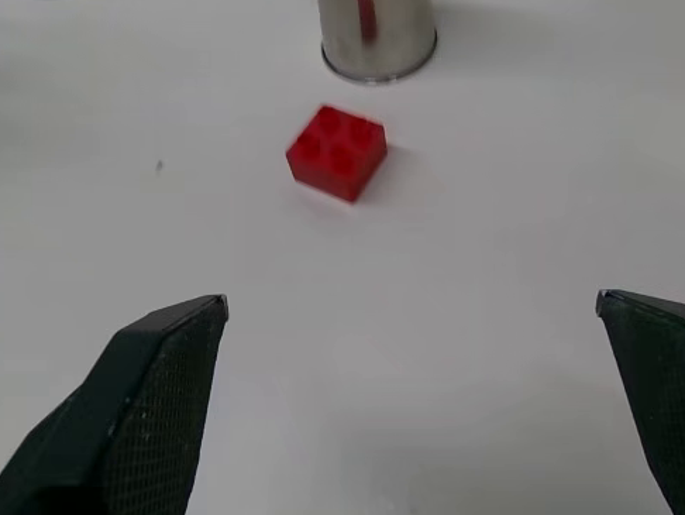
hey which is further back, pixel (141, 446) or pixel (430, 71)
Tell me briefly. Between pixel (141, 446) and pixel (430, 71), the more distant from the lens is pixel (430, 71).
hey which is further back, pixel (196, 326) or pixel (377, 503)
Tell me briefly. Between pixel (196, 326) and pixel (377, 503), the more distant from the lens is pixel (377, 503).
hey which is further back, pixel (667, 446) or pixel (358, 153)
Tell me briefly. Between pixel (667, 446) and pixel (358, 153), the more distant from the lens is pixel (358, 153).
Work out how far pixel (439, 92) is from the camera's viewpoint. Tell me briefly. From the viewpoint of this photo, pixel (439, 92) is 0.262 m away.
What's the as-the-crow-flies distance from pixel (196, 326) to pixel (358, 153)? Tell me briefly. The vector from pixel (196, 326) to pixel (358, 153) has a length of 0.154 m.
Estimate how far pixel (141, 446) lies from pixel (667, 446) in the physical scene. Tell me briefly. The real-world distance between pixel (667, 446) and pixel (141, 446) is approximately 0.073 m.
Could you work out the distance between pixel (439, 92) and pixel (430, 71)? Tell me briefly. The vector from pixel (439, 92) to pixel (430, 71) has a length of 0.014 m.
